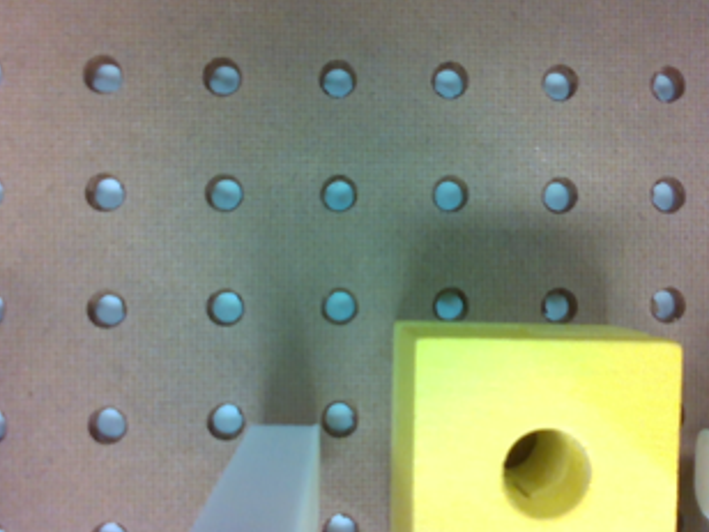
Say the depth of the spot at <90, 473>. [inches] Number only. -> 5.9
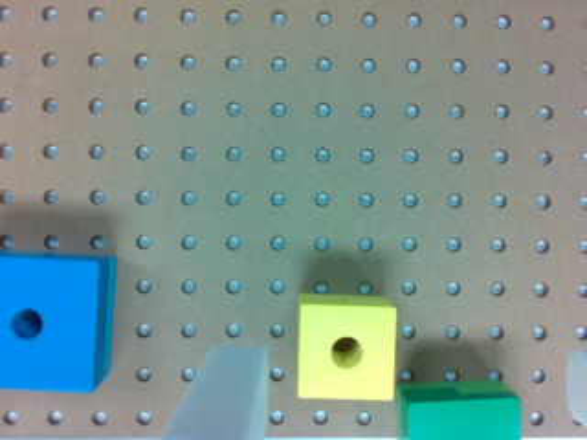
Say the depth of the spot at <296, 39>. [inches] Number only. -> 12.1
